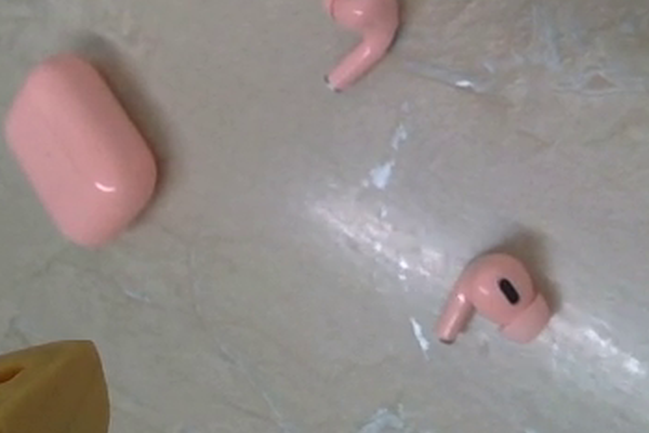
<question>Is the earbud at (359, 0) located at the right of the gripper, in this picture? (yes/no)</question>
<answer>No</answer>
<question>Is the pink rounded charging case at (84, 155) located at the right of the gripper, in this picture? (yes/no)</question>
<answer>No</answer>
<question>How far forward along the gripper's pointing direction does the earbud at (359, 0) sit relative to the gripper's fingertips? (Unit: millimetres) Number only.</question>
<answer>104</answer>
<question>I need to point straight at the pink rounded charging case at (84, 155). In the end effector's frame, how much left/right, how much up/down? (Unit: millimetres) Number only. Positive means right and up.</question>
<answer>(-98, -41)</answer>
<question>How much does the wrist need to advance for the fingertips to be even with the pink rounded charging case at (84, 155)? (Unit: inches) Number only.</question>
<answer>5.0</answer>
